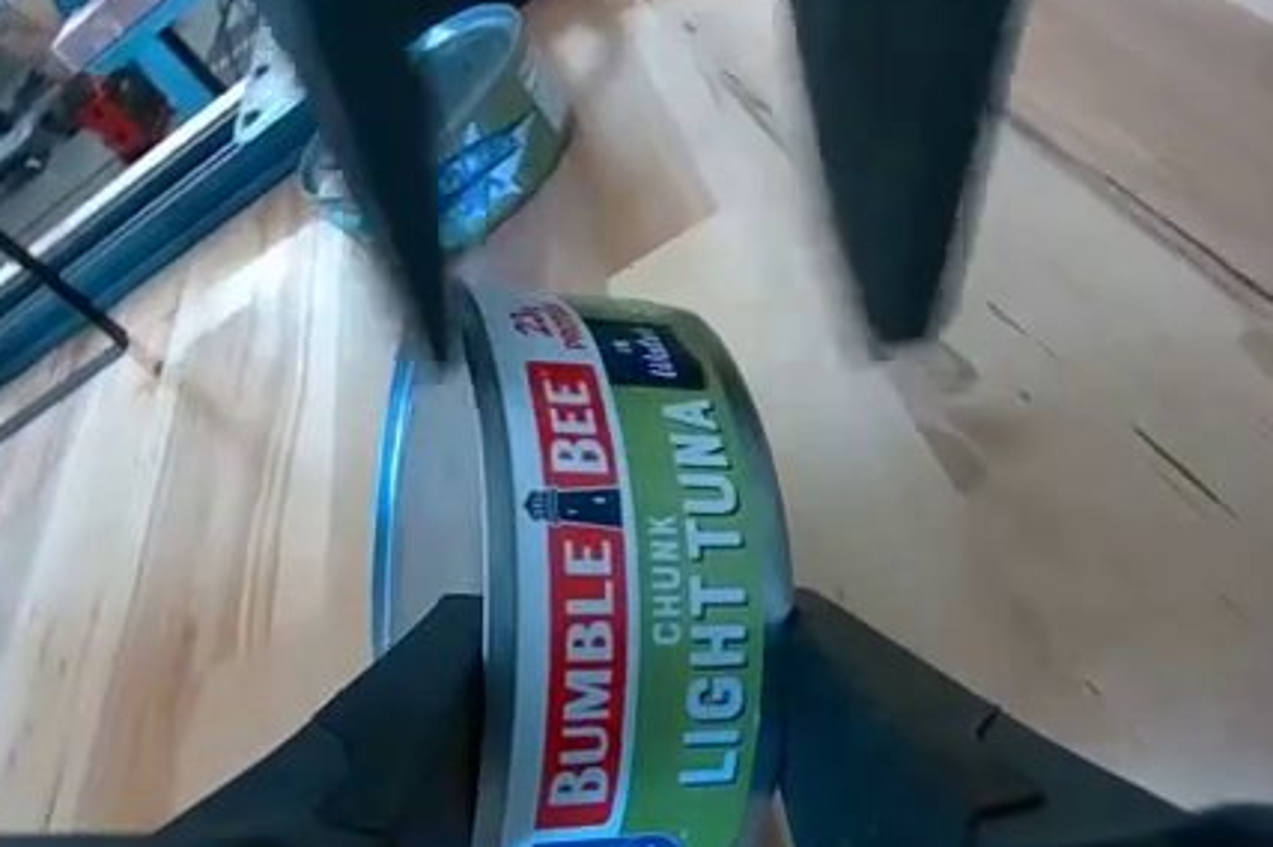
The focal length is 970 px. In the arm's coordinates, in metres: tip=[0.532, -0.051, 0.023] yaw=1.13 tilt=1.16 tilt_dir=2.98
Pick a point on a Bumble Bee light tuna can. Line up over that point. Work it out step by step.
Bumble Bee light tuna can: pixel (624, 571)
Spot straight below the gripper: (629, 644)
Gap right in the image ≈ 0.009 m
Gap up in the image ≈ -0.005 m (measured in the arm's xy plane; from this camera angle, the point appears above the landing spot)
Image right, in the arm's axes = (cos(yaw), sin(yaw)) = (cos(1.13), sin(1.13)) = (0.427, 0.904)
Image up, in the arm's axes = (-sin(yaw), cos(yaw)) = (-0.904, 0.427)
Move = gap right × image right + gap up × image up = 0.009 × (0.427, 0.904) + (-0.005) × (-0.904, 0.427) = (0.008, 0.006) m
New position = tip + move = (0.532, -0.051) + (0.008, 0.006) = (0.540, -0.045) m
Length of the move = √(0.008² + 0.006²) = 0.010 m
Lined up to begin with (within 0.02 m)? 0.010 < 0.02, so yes
